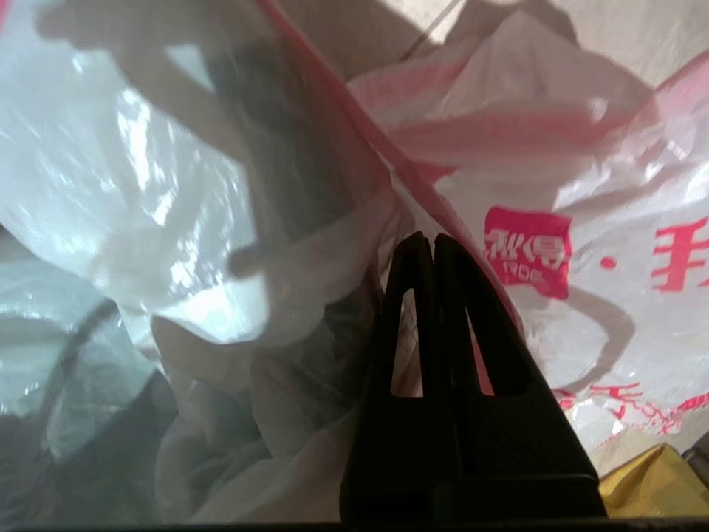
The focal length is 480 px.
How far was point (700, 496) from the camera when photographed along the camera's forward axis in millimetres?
432

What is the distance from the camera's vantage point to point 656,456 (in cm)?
48.4

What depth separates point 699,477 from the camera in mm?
479

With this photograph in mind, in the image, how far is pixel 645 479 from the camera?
18.62 inches
